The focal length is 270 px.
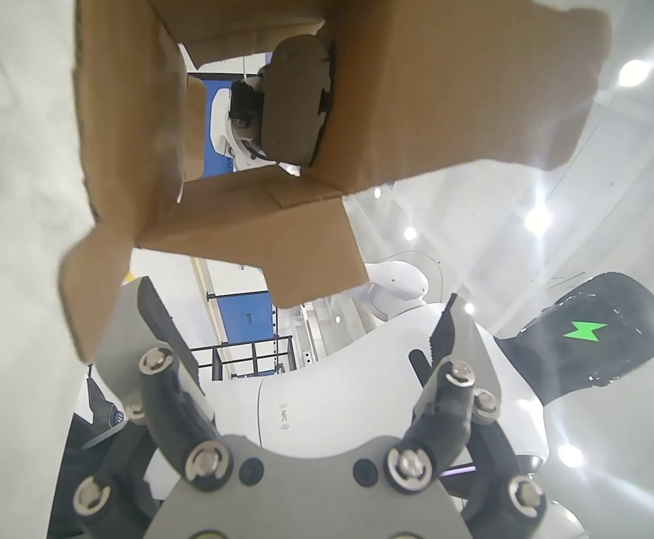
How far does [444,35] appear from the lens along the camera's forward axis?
0.07 meters

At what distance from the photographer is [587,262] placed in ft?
11.05

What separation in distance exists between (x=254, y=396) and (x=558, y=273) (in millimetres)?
4555

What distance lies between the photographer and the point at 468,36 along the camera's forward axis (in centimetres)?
6.9

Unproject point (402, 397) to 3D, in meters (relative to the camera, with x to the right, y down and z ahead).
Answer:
(0.110, 0.184, 0.378)

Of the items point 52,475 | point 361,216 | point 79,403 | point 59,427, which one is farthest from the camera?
point 361,216

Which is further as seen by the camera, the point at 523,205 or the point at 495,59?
the point at 523,205

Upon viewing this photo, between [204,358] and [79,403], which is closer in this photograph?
[79,403]

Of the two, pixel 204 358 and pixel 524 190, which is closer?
pixel 204 358

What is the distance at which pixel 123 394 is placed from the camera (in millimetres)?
67

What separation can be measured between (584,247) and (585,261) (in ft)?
0.56

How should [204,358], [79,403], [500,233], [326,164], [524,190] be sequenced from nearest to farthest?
[326,164] < [79,403] < [204,358] < [524,190] < [500,233]

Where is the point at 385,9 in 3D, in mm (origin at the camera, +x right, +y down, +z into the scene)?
(17, -76, 78)

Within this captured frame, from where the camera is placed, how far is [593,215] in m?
3.17

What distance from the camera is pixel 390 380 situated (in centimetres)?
39.9

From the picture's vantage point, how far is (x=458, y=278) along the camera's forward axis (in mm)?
4542

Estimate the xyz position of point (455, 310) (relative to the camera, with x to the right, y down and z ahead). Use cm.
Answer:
(5.0, 1.6, 10.5)

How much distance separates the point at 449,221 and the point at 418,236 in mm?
701

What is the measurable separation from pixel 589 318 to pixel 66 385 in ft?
2.43

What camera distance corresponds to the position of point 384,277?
1.947 ft

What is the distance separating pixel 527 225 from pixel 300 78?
4.51m

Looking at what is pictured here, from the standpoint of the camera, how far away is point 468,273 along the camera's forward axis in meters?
4.43
